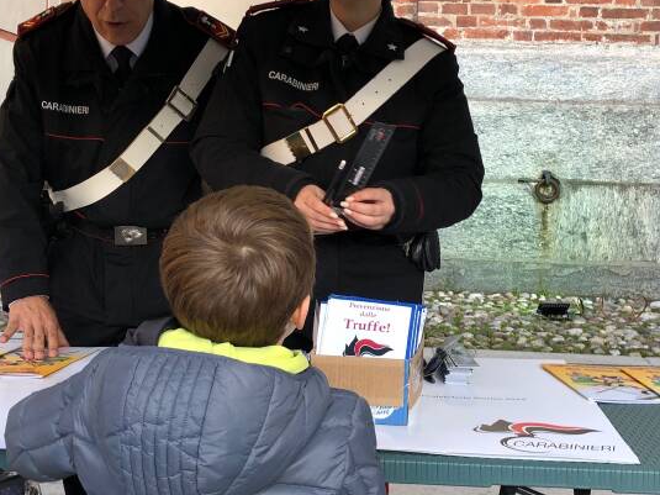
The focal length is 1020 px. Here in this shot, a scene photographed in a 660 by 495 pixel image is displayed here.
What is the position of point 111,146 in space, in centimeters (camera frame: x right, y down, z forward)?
(-55, -25, 259)

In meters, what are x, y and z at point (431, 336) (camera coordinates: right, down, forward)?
(0.59, 0.52, 5.89)

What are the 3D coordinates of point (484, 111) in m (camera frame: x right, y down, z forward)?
(1.01, -0.89, 6.68)

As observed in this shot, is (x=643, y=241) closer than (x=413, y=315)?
No

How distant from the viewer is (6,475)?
2151 mm

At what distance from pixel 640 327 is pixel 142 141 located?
4.22 metres

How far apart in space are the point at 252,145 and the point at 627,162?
4.65 m

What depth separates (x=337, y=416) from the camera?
1.41 m

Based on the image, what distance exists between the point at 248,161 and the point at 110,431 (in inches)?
44.5

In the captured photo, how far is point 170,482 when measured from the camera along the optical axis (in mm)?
1314

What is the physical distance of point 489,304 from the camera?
6473mm

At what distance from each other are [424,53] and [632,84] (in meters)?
4.56

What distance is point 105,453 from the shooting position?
54.1 inches

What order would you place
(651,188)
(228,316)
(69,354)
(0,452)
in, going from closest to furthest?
(228,316) → (0,452) → (69,354) → (651,188)

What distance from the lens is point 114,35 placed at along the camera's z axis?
2.61 m

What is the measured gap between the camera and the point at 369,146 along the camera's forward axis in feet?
7.53

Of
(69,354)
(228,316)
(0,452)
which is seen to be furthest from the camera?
(69,354)

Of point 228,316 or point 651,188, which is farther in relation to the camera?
point 651,188

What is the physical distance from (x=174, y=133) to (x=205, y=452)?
1457 mm

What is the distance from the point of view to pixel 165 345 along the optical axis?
142 cm

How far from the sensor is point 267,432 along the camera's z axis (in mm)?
1318

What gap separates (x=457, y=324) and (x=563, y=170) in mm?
1368

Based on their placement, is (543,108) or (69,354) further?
(543,108)
